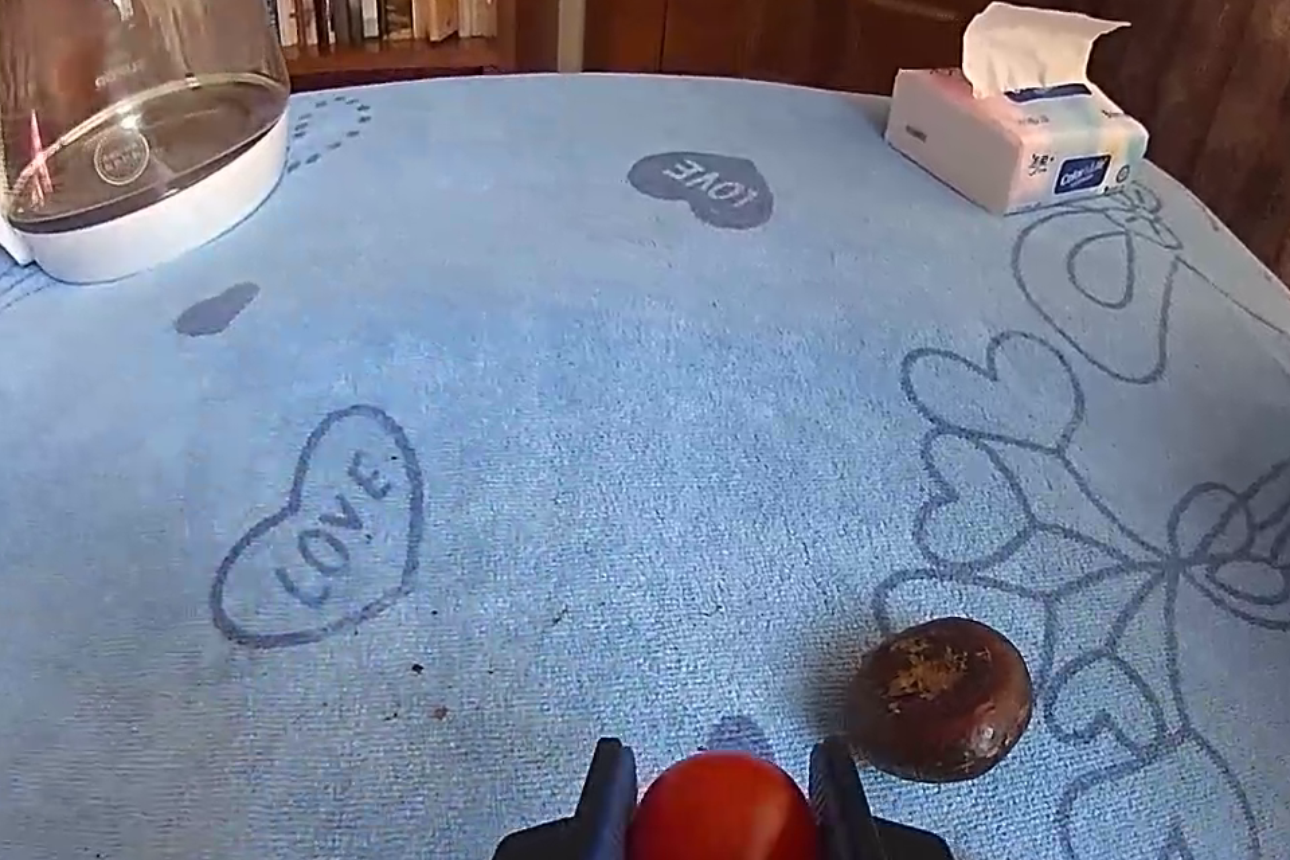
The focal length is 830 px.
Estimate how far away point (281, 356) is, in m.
0.24
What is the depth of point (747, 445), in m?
0.24
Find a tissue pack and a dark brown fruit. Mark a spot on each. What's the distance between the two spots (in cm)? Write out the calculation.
Tissue pack: pixel (1032, 145), depth ~ 34.5 cm
Dark brown fruit: pixel (942, 698), depth ~ 17.1 cm
Gap in the image plane ~ 24.9 cm
Depth gap = 34.5 - 17.1 = 17.4 cm
Total distance = sqrt(gap in the image plane**2 + depth gap**2) = sqrt(24.9**2 + 17.4**2) = 30.4 cm
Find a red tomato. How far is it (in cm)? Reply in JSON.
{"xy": [726, 837], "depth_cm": 10.2}
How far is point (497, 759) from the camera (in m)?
0.17
